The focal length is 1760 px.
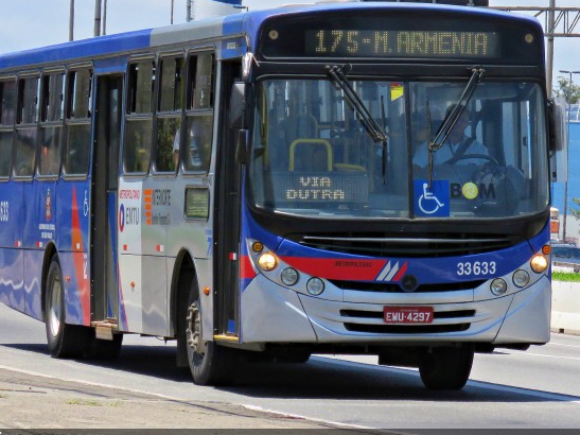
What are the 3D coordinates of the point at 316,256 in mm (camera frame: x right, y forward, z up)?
(214, 14151, -312)

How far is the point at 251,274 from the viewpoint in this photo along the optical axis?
14.2 metres

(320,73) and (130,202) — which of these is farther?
(130,202)

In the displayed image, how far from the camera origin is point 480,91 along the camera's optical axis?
14.6 metres

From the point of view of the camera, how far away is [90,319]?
1802 cm

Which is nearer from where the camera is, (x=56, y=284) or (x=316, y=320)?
(x=316, y=320)

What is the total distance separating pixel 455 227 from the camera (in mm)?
14339

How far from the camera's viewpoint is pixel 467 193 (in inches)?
569

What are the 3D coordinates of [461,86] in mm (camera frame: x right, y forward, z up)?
(1432, 14630, 1092)

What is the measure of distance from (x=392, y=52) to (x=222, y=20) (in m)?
1.59

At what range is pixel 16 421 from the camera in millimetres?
10308

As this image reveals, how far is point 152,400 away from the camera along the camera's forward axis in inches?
506

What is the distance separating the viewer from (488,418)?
510 inches

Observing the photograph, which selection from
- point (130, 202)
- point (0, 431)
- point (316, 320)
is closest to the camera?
point (0, 431)

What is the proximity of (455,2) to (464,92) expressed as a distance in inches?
1150

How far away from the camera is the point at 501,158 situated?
1454 centimetres

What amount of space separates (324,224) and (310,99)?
1049 mm

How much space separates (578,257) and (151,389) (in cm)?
4551

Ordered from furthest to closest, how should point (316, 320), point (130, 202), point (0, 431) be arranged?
point (130, 202), point (316, 320), point (0, 431)

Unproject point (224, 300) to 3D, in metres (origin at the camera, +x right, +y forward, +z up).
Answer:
(-0.55, 14.78, -0.70)

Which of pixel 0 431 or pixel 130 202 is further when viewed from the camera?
pixel 130 202

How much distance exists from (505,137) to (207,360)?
3.18 metres

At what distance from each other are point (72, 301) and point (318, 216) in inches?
201
